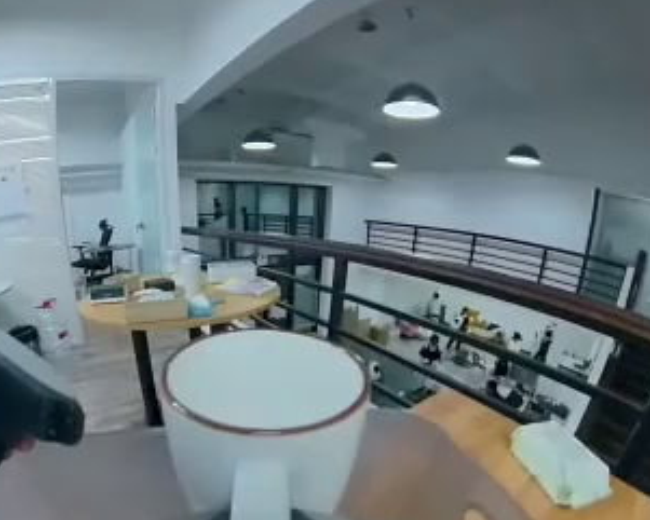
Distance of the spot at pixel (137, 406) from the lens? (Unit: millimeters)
1626 mm

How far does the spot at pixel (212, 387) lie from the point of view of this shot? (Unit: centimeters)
11.1 cm

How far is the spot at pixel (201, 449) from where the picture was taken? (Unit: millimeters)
88 mm

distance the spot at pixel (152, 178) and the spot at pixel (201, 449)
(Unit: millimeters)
3426 mm

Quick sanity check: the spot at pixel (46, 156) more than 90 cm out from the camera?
yes

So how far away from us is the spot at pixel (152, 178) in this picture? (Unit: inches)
116.9 in

